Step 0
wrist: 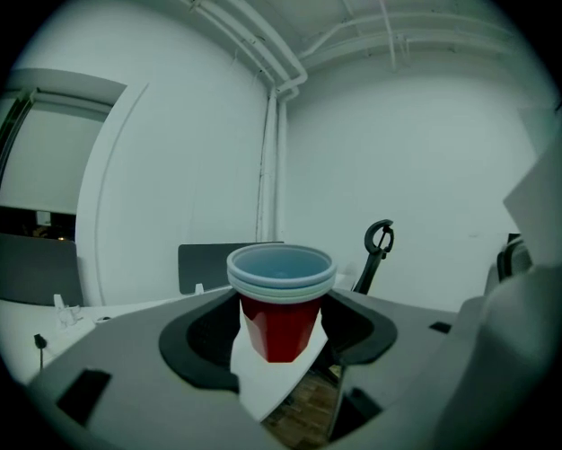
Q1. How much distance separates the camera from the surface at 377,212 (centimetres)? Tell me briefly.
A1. The depth is 94.9cm.

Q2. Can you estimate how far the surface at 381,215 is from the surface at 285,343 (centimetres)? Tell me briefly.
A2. Looks like 117.9cm.

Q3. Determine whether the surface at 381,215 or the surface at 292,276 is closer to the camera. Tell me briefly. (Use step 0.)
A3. The surface at 292,276 is closer.

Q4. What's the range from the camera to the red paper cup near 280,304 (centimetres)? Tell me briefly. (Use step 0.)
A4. I'd estimate 6.6cm.

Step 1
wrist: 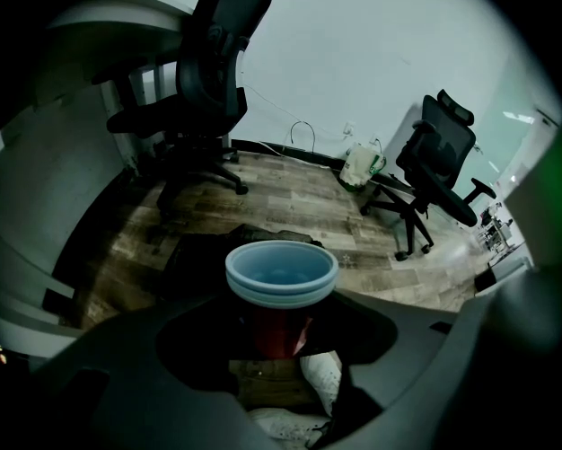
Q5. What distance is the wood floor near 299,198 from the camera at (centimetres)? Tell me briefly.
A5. It's about 78.7cm away.

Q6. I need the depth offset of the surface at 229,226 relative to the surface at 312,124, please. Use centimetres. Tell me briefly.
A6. Estimated -27.4cm.

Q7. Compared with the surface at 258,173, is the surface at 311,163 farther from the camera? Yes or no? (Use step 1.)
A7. Yes.

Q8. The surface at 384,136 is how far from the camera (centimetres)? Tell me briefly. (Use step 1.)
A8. Roughly 84.8cm from the viewpoint.

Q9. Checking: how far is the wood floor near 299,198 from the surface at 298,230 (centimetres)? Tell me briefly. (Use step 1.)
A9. Estimated: 23.7cm.

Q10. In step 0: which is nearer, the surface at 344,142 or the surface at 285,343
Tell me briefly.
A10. That's the surface at 285,343.

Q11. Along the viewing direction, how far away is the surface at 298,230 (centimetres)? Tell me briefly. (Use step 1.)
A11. Its depth is about 64.2cm.

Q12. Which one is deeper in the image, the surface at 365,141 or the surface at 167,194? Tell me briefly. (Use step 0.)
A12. It's the surface at 365,141.

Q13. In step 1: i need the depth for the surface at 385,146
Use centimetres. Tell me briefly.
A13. Somewhere near 91.9cm.

